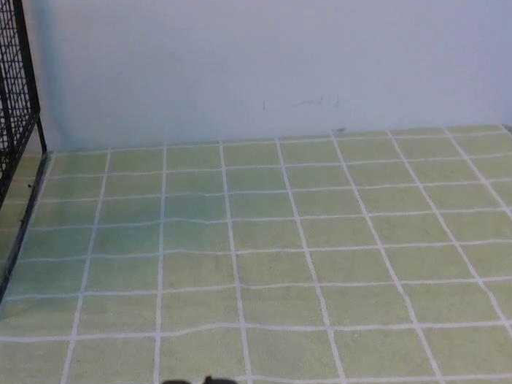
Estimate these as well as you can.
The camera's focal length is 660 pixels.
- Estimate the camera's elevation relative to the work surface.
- 25.2 cm.
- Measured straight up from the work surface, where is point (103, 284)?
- 0.0 cm.
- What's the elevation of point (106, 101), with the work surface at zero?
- 3.9 cm.
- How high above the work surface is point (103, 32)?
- 9.8 cm.
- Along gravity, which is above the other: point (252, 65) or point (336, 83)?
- Point (252, 65).
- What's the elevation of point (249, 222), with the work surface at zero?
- 0.0 cm.
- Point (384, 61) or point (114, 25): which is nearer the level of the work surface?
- Point (384, 61).
